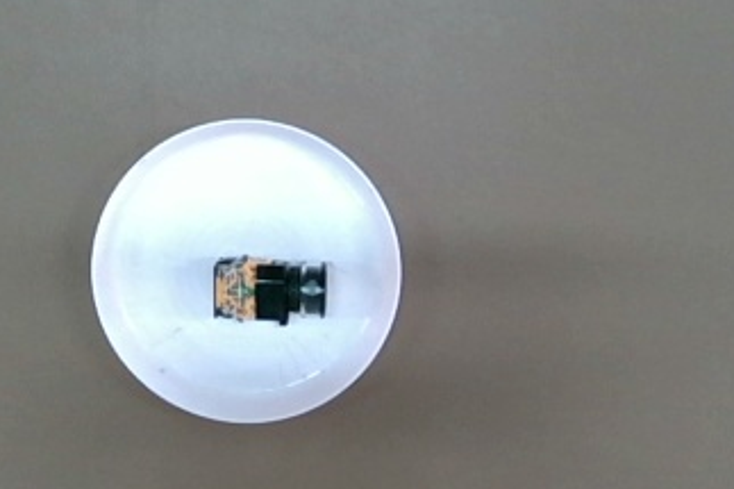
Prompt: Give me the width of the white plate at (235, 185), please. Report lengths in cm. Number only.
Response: 18.6

